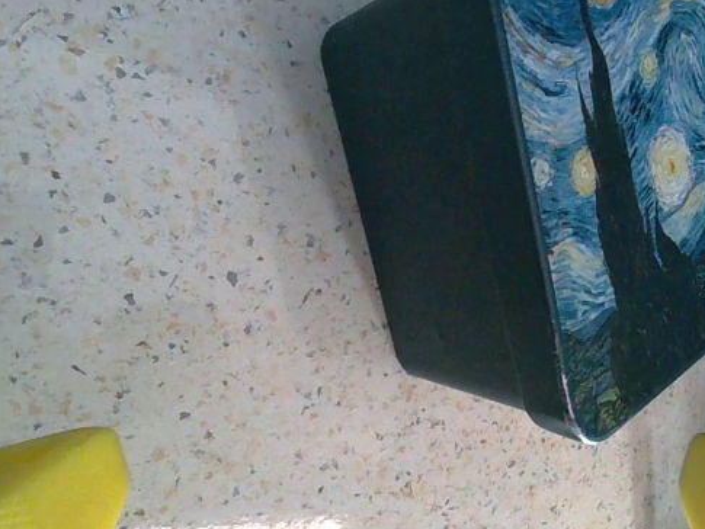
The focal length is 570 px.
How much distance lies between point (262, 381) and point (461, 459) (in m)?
0.091

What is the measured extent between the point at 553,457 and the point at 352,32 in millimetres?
194

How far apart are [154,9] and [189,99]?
0.080ft

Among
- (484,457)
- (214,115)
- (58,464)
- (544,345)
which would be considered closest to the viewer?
(58,464)

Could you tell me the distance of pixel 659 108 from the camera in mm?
148

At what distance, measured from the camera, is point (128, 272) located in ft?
0.498

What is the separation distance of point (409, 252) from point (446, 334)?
0.089 feet

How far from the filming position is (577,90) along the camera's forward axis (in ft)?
0.426

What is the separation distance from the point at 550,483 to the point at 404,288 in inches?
5.15

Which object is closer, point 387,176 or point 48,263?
point 48,263

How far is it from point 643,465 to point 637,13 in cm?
23.4

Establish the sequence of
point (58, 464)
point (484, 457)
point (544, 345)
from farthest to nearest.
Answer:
point (484, 457) > point (544, 345) > point (58, 464)

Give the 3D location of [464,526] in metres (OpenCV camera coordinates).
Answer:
(0.044, 0.102, 0.218)

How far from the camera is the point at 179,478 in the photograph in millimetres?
161

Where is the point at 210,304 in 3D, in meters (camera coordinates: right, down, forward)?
(-0.040, 0.011, 0.163)

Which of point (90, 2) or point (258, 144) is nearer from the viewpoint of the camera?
point (90, 2)

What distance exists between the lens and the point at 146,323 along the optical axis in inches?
6.08

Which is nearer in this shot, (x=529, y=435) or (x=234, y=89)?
(x=234, y=89)

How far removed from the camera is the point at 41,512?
0.254 ft

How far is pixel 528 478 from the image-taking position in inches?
9.31

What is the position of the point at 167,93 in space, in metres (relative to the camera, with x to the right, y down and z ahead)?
(-0.049, -0.046, 0.155)

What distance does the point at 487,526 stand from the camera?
0.225 m

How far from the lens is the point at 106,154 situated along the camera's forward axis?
0.148 m
